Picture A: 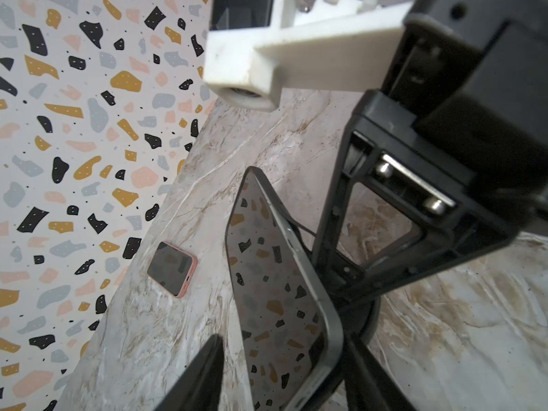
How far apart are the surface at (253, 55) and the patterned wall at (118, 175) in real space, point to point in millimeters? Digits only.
608
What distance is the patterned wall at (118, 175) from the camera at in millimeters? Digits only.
580
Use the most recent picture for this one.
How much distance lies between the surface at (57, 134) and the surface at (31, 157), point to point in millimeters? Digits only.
61
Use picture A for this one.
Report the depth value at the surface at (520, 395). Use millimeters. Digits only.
148
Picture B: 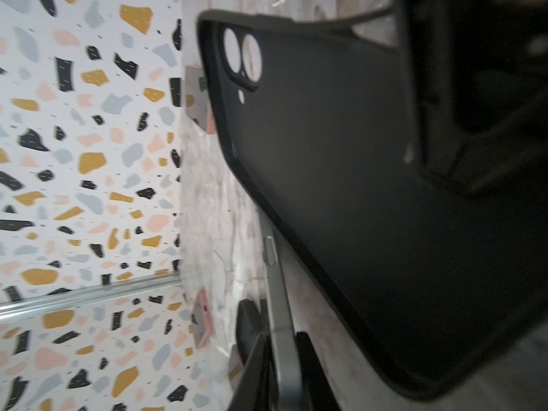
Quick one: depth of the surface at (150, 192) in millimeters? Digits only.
625
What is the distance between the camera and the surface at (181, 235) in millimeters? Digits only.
656
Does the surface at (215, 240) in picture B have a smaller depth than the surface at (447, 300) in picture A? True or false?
False.
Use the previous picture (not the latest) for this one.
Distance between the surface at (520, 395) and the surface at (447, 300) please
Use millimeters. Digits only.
66
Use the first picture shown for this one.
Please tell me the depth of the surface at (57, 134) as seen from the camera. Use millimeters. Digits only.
499
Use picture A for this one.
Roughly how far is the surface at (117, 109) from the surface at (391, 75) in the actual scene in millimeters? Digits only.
644
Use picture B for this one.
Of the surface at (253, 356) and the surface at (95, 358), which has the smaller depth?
surface at (253, 356)
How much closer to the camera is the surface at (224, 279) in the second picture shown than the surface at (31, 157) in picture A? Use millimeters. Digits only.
156
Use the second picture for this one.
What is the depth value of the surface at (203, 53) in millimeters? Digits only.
118
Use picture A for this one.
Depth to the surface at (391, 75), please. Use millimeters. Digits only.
85
